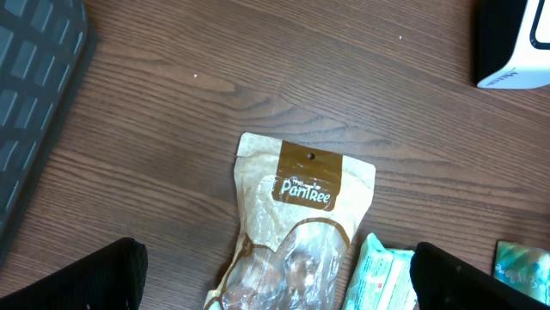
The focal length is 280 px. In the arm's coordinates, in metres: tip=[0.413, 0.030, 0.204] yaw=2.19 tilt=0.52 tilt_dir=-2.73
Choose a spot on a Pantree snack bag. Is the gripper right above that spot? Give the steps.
Pantree snack bag: pixel (306, 186)
Spot straight below the gripper: (253, 199)
Gap right in the picture: about 0.053 m
Gap up in the picture: about 0.012 m
Picture right, in the arm's axes = (cos(yaw), sin(yaw)) = (cos(2.19), sin(2.19)) = (-0.580, 0.814)
Picture up, in the arm's axes = (-sin(yaw), cos(yaw)) = (-0.814, -0.580)
Move = gap right * picture right + gap up * picture up = 0.053 * (-0.580, 0.814) + 0.012 * (-0.814, -0.580) = (-0.041, 0.036) m
Goal = tip + move = (0.413, 0.030) + (-0.041, 0.036) = (0.372, 0.066) m
Distance to move = sqrt((-0.041)^2 + 0.036^2) = 0.055 m
Lined up (within 0.02 m)? 0.055 >= 0.02, so no
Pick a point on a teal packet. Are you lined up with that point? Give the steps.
Teal packet: pixel (522, 262)
Spot straight below the gripper: (253, 199)
Gap right in the picture: about 0.298 m
Gap up in the picture: about -0.071 m
Picture right, in the arm's axes = (cos(yaw), sin(yaw)) = (cos(2.19), sin(2.19)) = (-0.580, 0.814)
Picture up, in the arm's axes = (-sin(yaw), cos(yaw)) = (-0.814, -0.580)
Move = gap right * picture right + gap up * picture up = 0.298 * (-0.580, 0.814) + (-0.071) * (-0.814, -0.580) = (-0.115, 0.284) m
Goal = tip + move = (0.413, 0.030) + (-0.115, 0.284) = (0.298, 0.314) m
Distance to move = sqrt((-0.115)^2 + 0.284^2) = 0.306 m
Lined up (within 0.02 m)? 0.306 >= 0.02, so no
